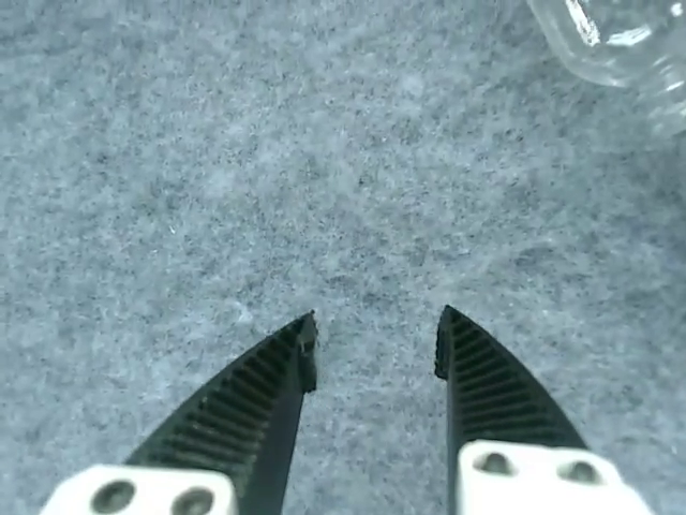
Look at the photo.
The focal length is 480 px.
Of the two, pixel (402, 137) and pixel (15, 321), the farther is pixel (15, 321).
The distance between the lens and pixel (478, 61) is 13.8 cm.
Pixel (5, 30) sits 16.6 cm from the camera.
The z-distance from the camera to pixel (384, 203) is 14.3 cm.
